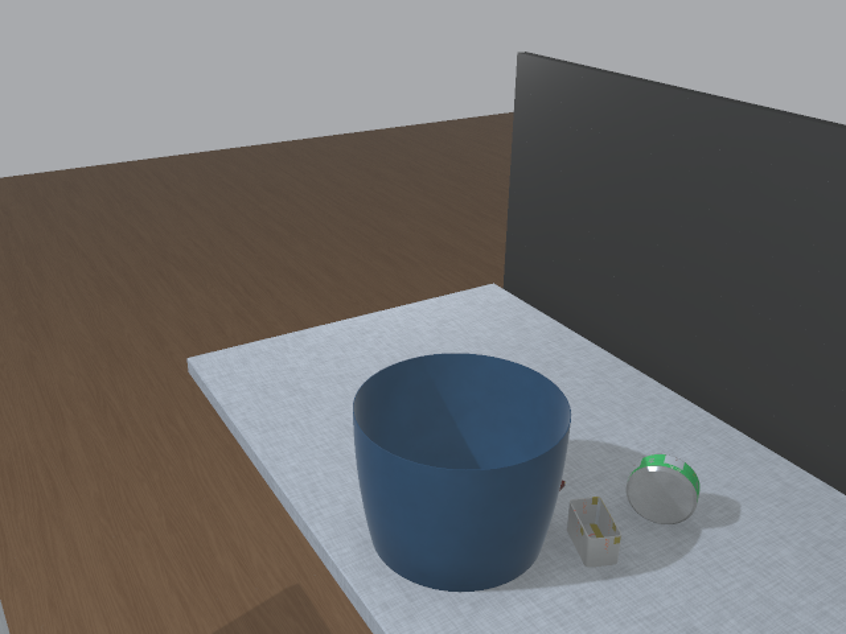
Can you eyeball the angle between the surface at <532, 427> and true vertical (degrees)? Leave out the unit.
5
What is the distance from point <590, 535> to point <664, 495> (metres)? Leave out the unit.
0.102
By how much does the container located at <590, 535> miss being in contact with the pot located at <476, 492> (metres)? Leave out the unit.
0.022
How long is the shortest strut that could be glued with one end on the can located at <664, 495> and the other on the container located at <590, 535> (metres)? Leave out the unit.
0.041
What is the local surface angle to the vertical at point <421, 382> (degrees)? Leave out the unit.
2
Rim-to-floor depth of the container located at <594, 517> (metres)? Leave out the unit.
0.040
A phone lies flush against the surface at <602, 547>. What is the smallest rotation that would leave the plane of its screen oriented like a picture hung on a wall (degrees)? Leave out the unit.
0
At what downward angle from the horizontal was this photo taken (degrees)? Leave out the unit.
26
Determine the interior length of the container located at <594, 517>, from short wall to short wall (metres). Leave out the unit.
0.070
